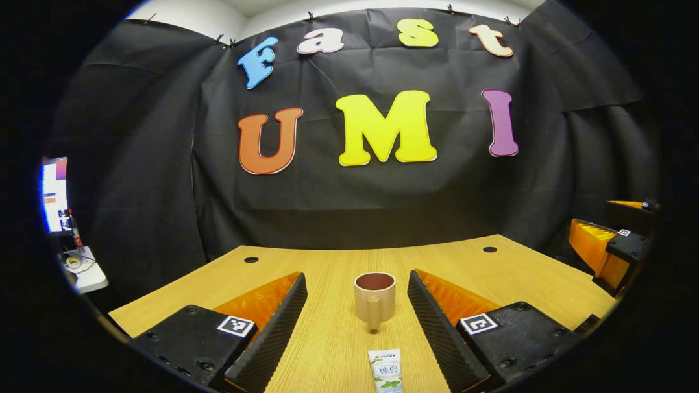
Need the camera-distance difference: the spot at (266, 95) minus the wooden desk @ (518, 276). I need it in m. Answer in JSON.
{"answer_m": 0.352}
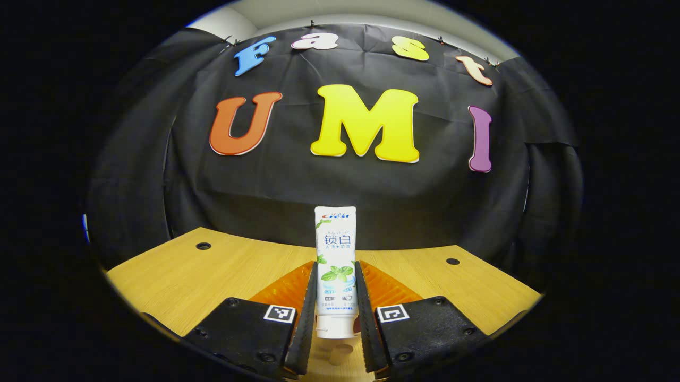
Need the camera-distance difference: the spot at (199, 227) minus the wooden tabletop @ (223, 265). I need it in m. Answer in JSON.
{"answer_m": 0.198}
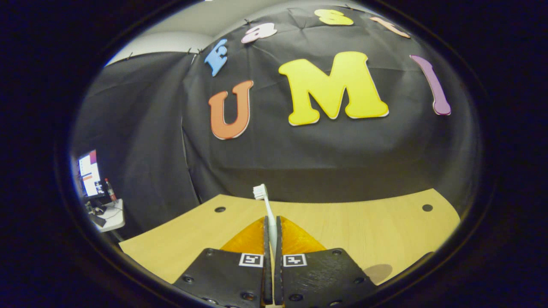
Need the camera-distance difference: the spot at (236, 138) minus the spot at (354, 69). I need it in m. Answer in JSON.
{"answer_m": 0.330}
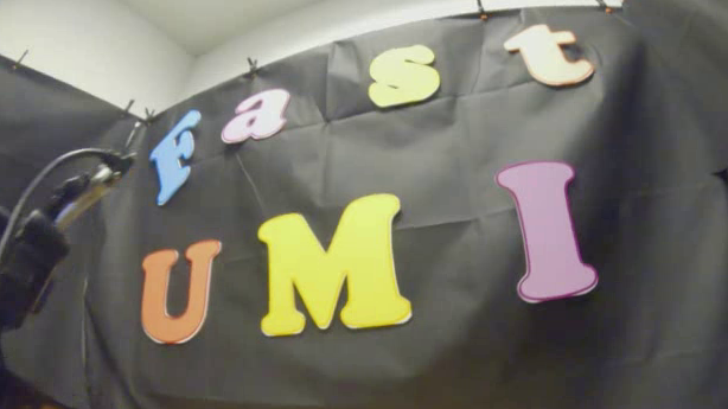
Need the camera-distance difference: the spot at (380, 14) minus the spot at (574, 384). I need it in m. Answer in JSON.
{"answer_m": 1.426}
